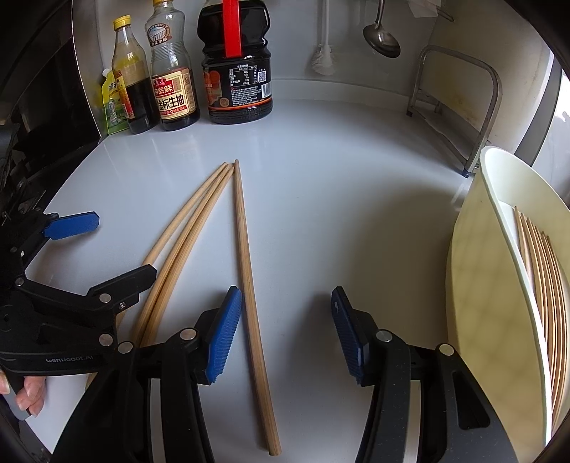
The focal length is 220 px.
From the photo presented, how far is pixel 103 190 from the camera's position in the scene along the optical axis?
20.5 centimetres

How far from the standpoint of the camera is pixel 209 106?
26.8 centimetres

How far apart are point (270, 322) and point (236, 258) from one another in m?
0.05

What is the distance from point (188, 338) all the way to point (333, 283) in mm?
91

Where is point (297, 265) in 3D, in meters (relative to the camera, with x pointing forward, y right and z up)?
(0.142, 0.007, -0.015)

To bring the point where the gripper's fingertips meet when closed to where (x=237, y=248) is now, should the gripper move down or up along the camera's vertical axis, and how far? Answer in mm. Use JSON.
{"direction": "up", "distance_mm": 32}

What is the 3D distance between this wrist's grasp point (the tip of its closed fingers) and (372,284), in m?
0.06

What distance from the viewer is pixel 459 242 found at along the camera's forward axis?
0.11 metres

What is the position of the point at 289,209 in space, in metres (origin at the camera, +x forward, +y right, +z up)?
(0.172, 0.003, 0.026)

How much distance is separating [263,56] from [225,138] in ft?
0.43

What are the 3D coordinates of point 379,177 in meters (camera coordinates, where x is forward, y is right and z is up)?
(0.201, 0.094, 0.066)

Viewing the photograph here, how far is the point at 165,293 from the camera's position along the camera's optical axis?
124 mm

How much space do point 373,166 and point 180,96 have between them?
0.29m

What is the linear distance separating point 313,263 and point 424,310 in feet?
0.28

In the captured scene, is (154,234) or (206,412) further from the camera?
(154,234)

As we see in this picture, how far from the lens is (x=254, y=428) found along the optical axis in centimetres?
8.2

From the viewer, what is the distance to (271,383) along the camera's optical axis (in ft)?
0.32

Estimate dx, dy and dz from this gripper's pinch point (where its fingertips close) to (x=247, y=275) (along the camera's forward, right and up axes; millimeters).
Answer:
(6, -26, 16)

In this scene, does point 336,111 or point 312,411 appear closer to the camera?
point 312,411

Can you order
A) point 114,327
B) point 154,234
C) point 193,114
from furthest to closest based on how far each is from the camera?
point 193,114, point 154,234, point 114,327

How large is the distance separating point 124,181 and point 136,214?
0.09 meters

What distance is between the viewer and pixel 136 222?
16.8cm

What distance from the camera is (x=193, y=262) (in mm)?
143

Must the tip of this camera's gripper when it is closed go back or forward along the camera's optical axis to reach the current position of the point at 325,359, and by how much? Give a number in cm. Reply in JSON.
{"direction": "back", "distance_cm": 2.3}

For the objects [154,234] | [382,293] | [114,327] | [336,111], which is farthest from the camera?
[336,111]

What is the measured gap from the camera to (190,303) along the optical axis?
125 mm

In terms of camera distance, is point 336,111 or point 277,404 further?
point 336,111
